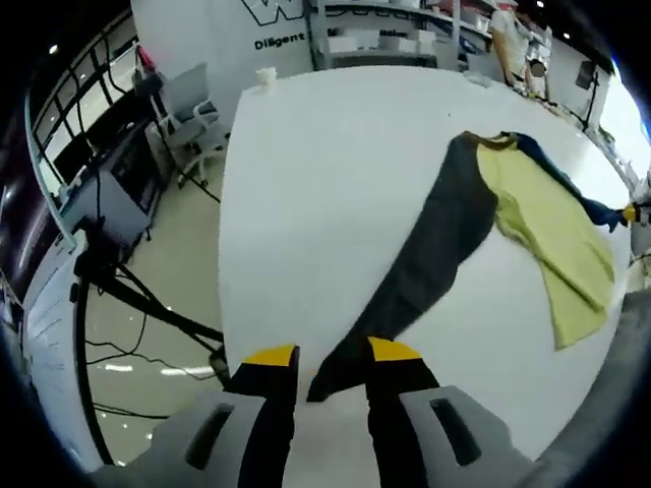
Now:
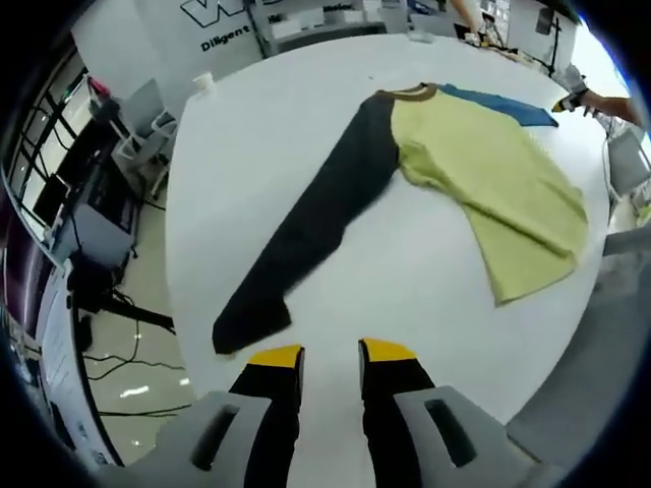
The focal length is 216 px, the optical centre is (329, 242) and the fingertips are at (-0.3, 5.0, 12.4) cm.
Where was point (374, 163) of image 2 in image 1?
[473, 207]
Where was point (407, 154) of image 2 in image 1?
[502, 205]
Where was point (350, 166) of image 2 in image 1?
[453, 205]
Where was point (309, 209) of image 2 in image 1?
[423, 244]
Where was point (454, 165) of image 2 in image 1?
[534, 222]
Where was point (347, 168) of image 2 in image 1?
[451, 207]
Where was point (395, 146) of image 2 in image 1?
[492, 195]
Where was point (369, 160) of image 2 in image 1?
[468, 203]
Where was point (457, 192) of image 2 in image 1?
[537, 249]
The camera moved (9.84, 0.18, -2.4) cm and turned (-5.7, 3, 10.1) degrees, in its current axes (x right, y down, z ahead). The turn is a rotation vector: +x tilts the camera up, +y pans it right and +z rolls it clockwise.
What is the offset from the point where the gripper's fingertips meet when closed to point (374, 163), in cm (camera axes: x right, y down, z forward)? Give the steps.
Same point in image 1: (473, 207)
Lens distortion: too large to triangulate
Depth ≈ 23.3 cm
Right of the camera ≈ 5.2 cm
Down from the camera ≈ -9.1 cm
Offset = (right, down, depth) - fingertips = (5.2, -9.1, 23.3) - (-0.3, 5.0, 12.4) = (5.5, -14.1, 10.9) cm
Between the fingers? no
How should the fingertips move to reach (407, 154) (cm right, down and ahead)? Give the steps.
Same point in image 1: (502, 205)
Lens distortion: too large to triangulate
Depth ≈ 22.9 cm
Right of the camera ≈ 9.2 cm
Down from the camera ≈ -10.5 cm
Offset = (right, down, depth) - fingertips = (9.2, -10.5, 22.9) - (-0.3, 5.0, 12.4) = (9.5, -15.5, 10.5) cm
Between the fingers? no
